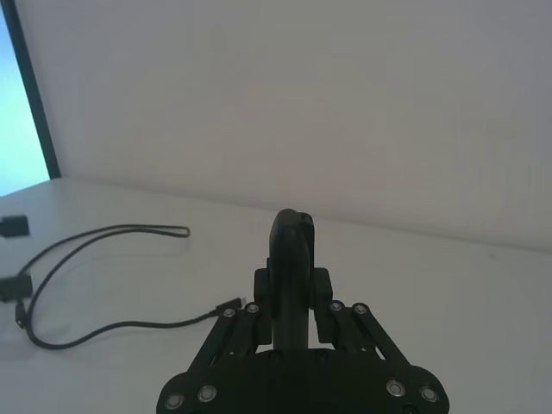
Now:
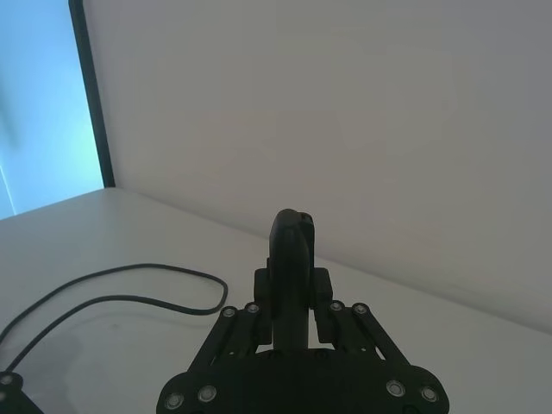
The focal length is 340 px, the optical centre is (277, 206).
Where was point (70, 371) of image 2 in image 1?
[82, 296]
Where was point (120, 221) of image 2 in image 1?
[81, 203]
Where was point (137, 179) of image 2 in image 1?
[85, 170]
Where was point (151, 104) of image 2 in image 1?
[96, 101]
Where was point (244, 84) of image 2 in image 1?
[181, 80]
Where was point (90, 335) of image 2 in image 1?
[89, 276]
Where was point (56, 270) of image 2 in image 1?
[39, 241]
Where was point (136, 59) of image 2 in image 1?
[78, 62]
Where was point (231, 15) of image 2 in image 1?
[166, 26]
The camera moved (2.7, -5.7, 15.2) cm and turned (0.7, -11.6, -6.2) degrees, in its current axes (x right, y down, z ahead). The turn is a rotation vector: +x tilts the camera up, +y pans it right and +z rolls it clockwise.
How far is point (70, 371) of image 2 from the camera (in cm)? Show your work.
In image 1: (82, 296)
Lens distortion: small
With the camera's turn undone = (82, 296) rotated by (-0.7, 11.6, 6.2) degrees = (157, 276)
Disparity in y = 276 - 371 = -95 px
Pixels from centre = 276 - 206 = 70 px
Depth = (focal length × move down - pixels from centre × move ahead) / disparity = (340 × (-5.7) - 70 × 15.2) / (-95) = (-1938 - 1064) / (-95) = -3002 / (-95) = 31.6 cm
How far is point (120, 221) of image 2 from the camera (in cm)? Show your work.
In image 1: (81, 203)
Lens distortion: small
With the camera's turn undone = (81, 203) rotated by (-0.7, 11.6, 6.2) degrees = (165, 191)
Disparity in x = 165 - 120 = 45 px
Pixels from centre = 165 - 277 = -112 px
Depth = (focal length × move right - pixels from centre × move ahead) / disparity = (340 × 2.7 - (-112) × 15.2) / 45 = (918 - (-1702.4)) / 45 = 2620.4 / 45 = 58.2 cm
